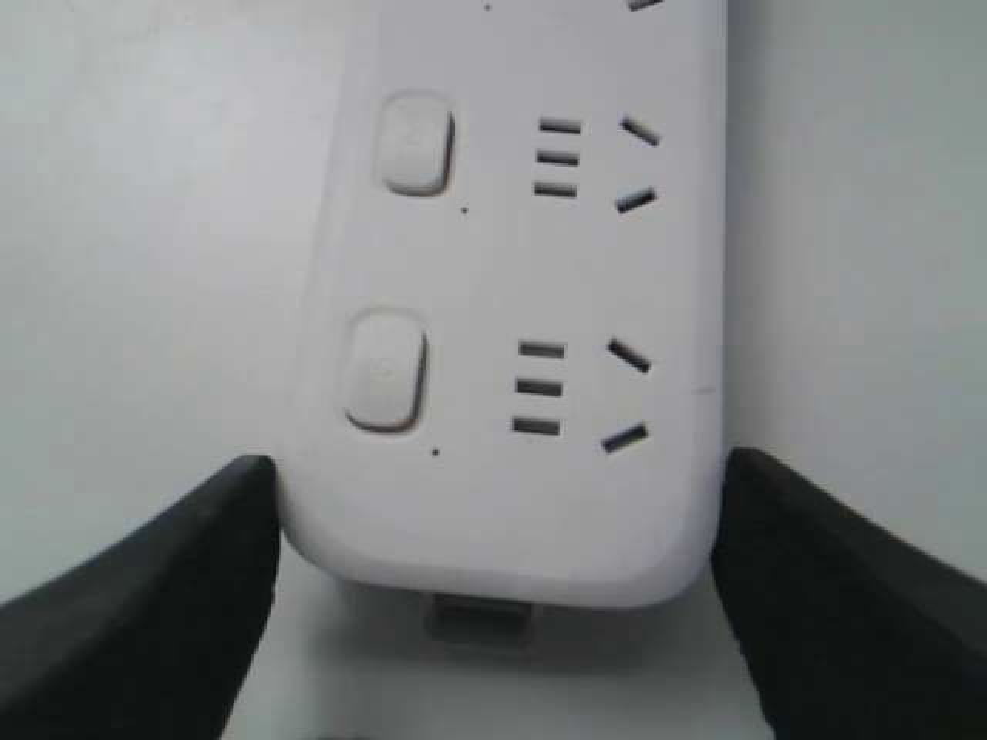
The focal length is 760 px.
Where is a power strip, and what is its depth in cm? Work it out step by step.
Location: (501, 435)
Edges: (308, 299), (722, 304)
Apparent span = sqrt((722 - 308)^2 + (304 - 299)^2) = 414 px
Real span ≈ 6.0 cm
Distance from the camera = focal length * real span / apparent span = 760 * 6.0 / 414 = 11.0 cm
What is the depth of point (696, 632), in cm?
13.6
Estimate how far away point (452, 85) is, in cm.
11.8
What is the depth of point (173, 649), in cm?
8.3
